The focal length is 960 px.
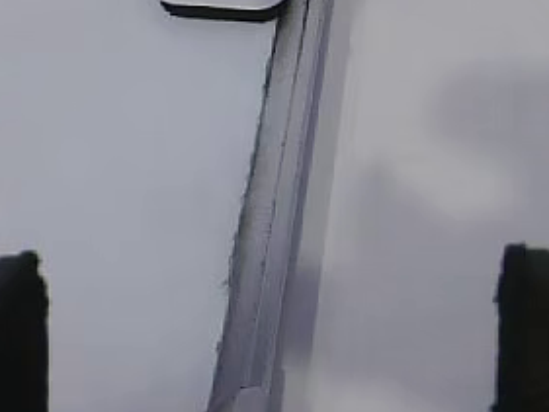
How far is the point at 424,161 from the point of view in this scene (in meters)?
0.36

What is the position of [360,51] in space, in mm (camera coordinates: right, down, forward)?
(36, -64, 392)

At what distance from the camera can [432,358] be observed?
1.076ft

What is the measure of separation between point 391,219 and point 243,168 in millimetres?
58

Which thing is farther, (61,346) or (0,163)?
(0,163)

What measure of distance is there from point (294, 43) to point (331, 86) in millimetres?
23

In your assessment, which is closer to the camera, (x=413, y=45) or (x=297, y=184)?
(x=297, y=184)

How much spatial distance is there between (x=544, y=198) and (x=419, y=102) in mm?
61

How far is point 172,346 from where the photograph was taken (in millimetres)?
317

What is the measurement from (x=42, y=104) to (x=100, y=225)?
6.3 cm

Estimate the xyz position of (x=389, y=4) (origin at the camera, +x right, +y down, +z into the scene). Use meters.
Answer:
(0.049, -0.086, 0.404)

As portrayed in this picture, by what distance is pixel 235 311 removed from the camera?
1.046 ft

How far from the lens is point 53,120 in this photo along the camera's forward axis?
1.206 feet

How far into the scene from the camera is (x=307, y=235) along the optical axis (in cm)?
35.2

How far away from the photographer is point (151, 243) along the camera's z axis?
1.104 ft

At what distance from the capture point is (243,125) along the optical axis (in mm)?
361

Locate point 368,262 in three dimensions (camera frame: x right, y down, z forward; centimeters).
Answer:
(3.3, 2.0, 34.5)

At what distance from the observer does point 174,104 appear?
0.37m

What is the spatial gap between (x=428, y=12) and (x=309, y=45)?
0.191ft

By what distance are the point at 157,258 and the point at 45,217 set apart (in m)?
0.04
